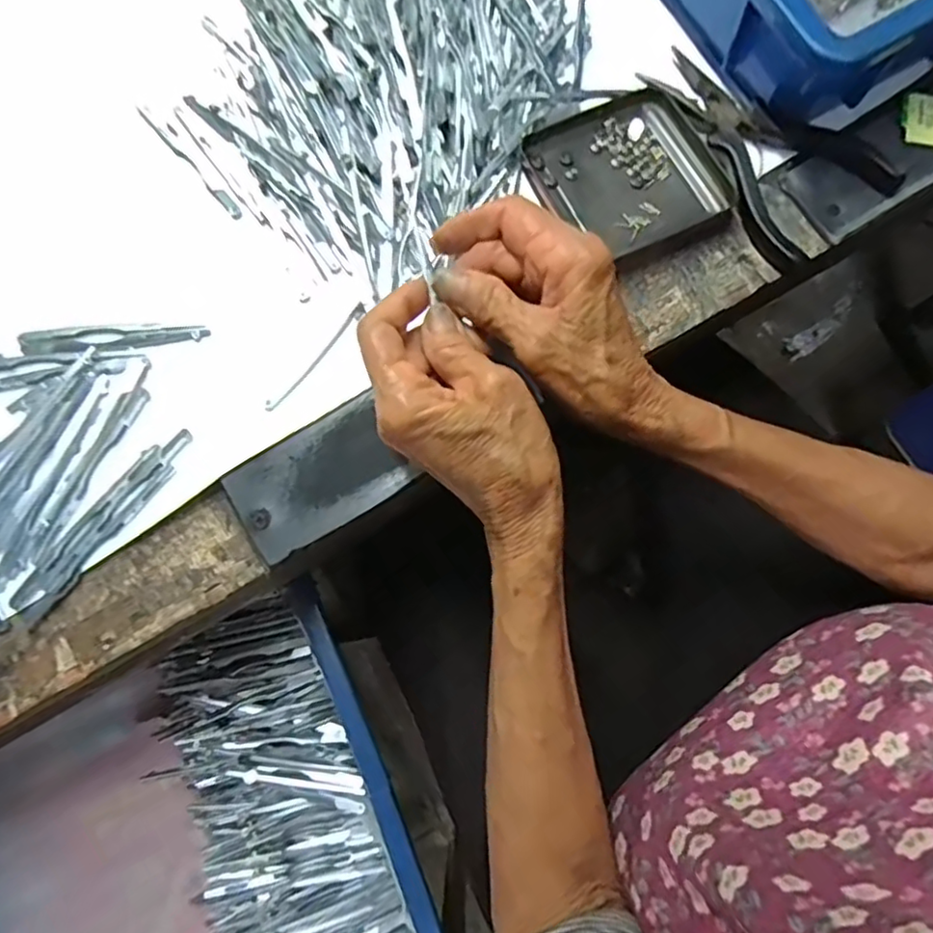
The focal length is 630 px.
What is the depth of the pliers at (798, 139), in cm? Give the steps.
Edges: (641, 75), (792, 268)
Real size across the line of sight ≈ 14.2 cm
Size in the image = √((792 - 641)² + (268 - 75)²) = 245 px
Depth = focal length × real size / size in the image = 630 × 14.2 / 245 = 36.5 cm
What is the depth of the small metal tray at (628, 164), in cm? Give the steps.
Edges: (546, 208), (704, 141)
Real size across the line of sight ≈ 10.0 cm
Size in the image = √((704 - 546)² + (208 - 141)²) = 172 px
Depth = focal length × real size / size in the image = 630 × 10.0 / 172 = 36.6 cm
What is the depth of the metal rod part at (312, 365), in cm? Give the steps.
Edges: (365, 305), (267, 411)
Real size across the line of sight ≈ 7.8 cm
Size in the image = √((365 - 267)² + (411 - 305)²) = 144 px
Depth = focal length × real size / size in the image = 630 × 7.8 / 144 = 34.1 cm
